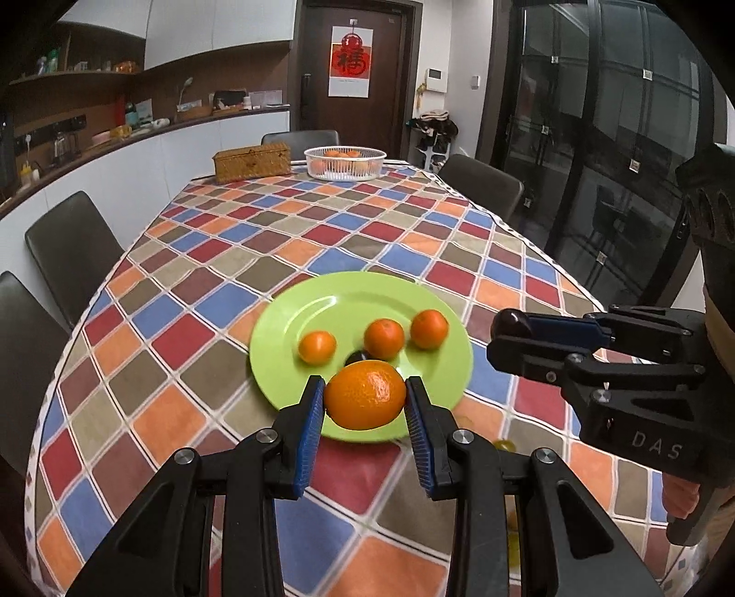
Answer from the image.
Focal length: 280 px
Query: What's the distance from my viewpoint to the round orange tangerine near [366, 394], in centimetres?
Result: The camera is 10.6 centimetres from the round orange tangerine near [366, 394].
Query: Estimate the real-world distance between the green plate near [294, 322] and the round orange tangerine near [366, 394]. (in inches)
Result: About 8.0 inches, straight-line.
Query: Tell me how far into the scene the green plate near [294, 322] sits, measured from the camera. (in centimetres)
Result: Approximately 29.4 centimetres.
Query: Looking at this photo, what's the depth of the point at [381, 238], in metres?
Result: About 0.482 metres.
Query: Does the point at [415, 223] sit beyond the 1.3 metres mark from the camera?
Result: No.
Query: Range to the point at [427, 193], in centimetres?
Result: Roughly 72.4 centimetres from the viewpoint.
